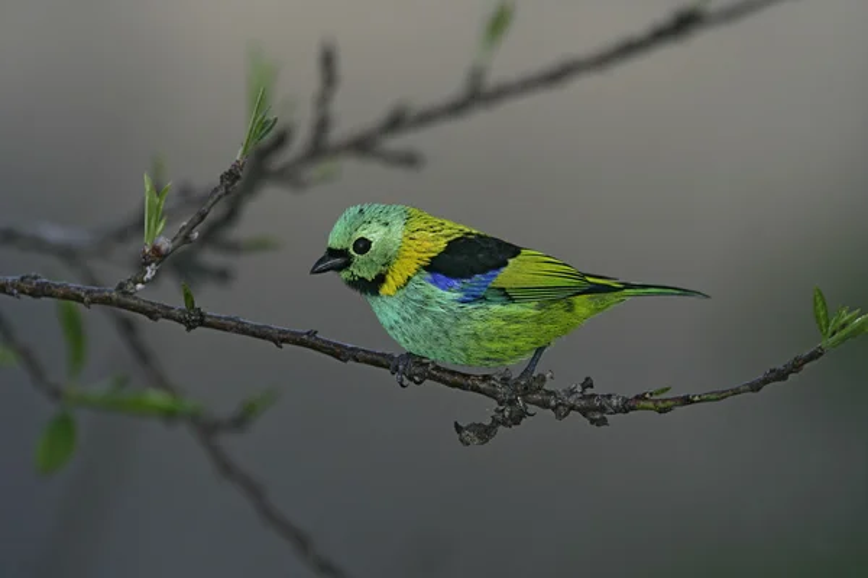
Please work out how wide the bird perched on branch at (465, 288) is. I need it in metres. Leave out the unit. 0.045
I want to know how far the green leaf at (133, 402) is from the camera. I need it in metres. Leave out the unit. 0.570
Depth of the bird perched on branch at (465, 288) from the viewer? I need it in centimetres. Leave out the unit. 50.7
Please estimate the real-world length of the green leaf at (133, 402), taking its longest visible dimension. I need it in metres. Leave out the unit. 0.053
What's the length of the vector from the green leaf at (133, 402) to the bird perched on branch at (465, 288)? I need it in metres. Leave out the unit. 0.147
